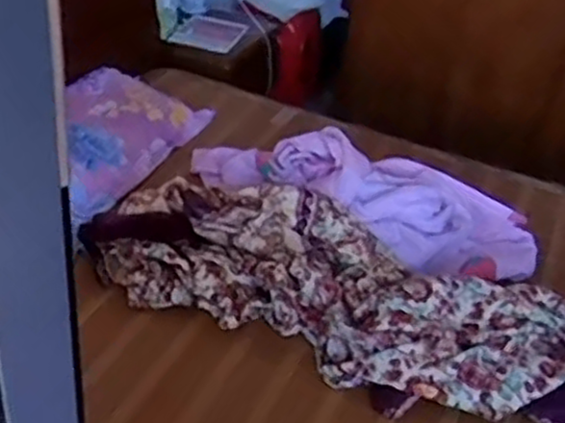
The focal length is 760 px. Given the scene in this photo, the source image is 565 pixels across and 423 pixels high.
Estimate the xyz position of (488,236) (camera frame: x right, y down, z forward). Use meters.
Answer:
(0.479, 0.057, 1.769)

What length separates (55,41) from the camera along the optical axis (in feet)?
0.762

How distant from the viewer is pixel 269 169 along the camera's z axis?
1.808 metres

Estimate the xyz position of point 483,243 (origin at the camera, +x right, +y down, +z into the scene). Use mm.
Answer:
(465, 75, 1756)

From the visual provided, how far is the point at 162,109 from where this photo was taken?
2.050m

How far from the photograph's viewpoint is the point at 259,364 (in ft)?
4.932

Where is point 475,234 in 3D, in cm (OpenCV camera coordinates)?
(44.8, 5.3, 176.1)

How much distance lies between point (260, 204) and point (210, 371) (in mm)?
371

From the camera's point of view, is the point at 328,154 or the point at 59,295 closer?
the point at 59,295

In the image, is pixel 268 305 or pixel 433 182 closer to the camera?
pixel 268 305

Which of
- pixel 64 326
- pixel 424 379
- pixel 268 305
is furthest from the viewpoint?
pixel 268 305

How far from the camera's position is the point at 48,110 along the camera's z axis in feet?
0.785

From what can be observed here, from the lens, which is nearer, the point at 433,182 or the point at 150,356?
the point at 150,356

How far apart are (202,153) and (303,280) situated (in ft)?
1.902

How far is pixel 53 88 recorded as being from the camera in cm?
23.7

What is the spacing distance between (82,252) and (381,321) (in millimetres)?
639

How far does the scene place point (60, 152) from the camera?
0.826 feet

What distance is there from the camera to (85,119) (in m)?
1.828

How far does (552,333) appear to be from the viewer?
1.457m

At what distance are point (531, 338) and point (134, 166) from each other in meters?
1.025

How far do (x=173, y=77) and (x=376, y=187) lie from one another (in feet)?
2.772

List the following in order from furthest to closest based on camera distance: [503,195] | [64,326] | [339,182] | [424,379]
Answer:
[503,195] > [339,182] > [424,379] > [64,326]

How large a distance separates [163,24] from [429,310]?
1.433 m
